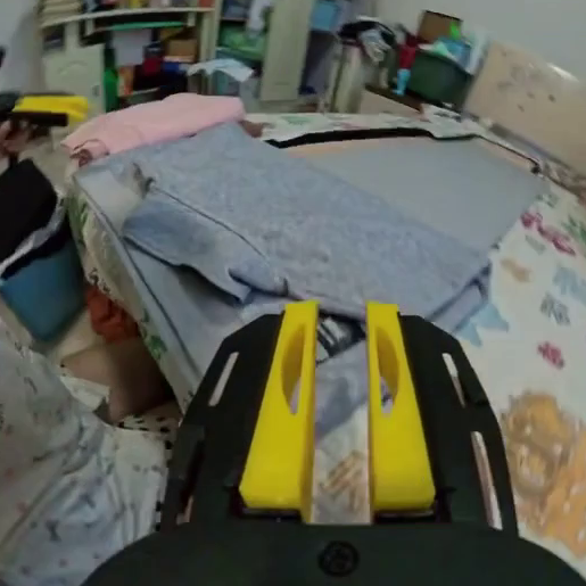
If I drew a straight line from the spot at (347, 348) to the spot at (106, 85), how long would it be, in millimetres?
Somewhere around 2697 millimetres.

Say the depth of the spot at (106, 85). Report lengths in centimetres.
About 193.2 centimetres from the camera.

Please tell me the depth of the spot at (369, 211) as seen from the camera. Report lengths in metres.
I'd estimate 0.536 metres.

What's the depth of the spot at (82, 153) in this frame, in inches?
Close to 24.0 inches.

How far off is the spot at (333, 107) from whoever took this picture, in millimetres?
I'd say 2427 millimetres.

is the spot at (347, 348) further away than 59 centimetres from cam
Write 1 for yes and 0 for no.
0

